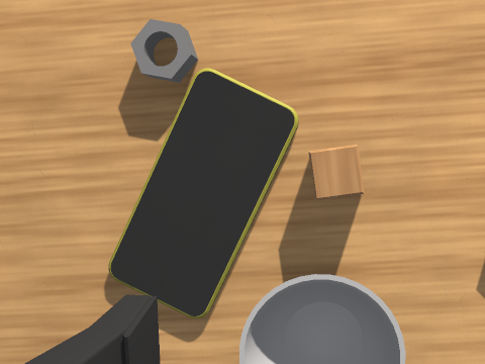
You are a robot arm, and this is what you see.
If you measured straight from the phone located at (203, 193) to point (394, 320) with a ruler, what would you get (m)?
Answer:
Best guess: 0.137 m.
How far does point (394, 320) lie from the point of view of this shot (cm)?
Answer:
Roughly 31.3 cm.
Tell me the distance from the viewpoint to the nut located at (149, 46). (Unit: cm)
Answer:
It's about 35.9 cm away.
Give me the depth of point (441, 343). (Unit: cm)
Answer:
I'd estimate 34.2 cm.
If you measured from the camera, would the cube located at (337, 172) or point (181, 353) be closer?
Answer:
Going with the cube located at (337, 172).
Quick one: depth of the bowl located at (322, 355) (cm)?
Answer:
Looks like 35.1 cm.
